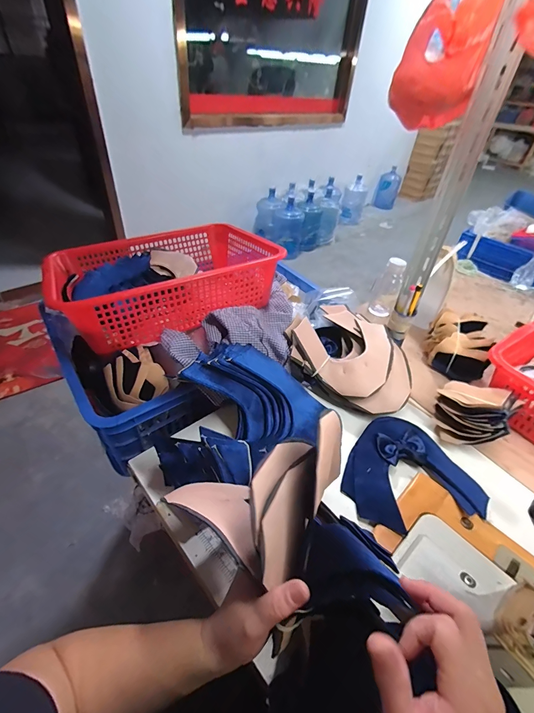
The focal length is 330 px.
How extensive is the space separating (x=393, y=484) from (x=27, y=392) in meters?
1.543

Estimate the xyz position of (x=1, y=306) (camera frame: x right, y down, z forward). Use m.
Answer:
(-1.411, -0.266, 1.730)

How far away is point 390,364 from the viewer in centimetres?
60.5

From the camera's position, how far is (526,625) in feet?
0.855

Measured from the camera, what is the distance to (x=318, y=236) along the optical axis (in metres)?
2.620

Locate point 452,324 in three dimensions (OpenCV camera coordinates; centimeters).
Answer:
(40.1, -6.9, 70.4)

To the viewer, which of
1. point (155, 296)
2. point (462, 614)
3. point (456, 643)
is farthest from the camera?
point (155, 296)

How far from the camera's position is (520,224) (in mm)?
2169

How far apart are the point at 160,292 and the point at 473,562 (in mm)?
581

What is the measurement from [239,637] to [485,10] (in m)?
0.649

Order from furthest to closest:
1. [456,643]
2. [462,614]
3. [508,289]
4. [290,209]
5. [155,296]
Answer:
1. [290,209]
2. [508,289]
3. [155,296]
4. [462,614]
5. [456,643]

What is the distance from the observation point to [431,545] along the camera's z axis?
0.429 metres

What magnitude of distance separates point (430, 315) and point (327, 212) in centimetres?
200.7

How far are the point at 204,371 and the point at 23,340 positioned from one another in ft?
5.270

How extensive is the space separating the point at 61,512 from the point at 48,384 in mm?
590

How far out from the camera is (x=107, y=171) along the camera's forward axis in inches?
65.10

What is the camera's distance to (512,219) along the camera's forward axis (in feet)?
7.141

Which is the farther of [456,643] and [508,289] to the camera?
[508,289]

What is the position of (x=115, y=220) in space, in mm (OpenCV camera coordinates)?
(-896, -799, 1920)

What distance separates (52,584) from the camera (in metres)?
0.976

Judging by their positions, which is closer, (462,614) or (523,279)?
(462,614)

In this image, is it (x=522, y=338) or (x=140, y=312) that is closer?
(x=140, y=312)

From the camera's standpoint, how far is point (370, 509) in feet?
1.560
